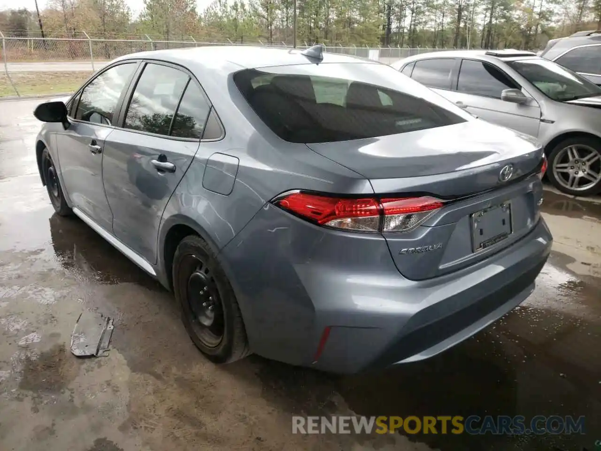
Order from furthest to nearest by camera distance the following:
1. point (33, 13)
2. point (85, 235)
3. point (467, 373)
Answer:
point (33, 13), point (85, 235), point (467, 373)

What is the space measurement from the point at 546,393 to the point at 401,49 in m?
29.4

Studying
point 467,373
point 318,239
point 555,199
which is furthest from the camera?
point 555,199

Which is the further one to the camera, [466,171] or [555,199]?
[555,199]

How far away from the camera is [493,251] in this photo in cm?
203

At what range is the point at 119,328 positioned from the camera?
9.25 feet

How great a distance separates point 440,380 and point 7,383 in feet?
7.29

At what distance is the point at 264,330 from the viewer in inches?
78.7

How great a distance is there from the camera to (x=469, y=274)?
190 centimetres

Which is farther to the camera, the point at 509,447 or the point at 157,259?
the point at 157,259

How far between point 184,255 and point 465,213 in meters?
1.38

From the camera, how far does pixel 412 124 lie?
231 cm

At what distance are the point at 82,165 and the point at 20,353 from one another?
145cm

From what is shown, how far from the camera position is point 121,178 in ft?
9.30

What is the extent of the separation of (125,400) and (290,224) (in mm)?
1268

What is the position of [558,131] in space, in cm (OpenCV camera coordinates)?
(295, -107, 525)

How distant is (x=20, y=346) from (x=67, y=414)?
76 cm

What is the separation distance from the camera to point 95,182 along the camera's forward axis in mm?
3250

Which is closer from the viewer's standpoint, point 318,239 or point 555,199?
point 318,239

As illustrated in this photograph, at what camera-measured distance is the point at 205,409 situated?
2176 millimetres

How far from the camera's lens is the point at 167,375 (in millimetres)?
2400

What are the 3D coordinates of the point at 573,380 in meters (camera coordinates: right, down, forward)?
(1.41, 0.80, 2.37)

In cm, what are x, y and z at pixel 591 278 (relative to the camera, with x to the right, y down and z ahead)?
(218, 40, 343)
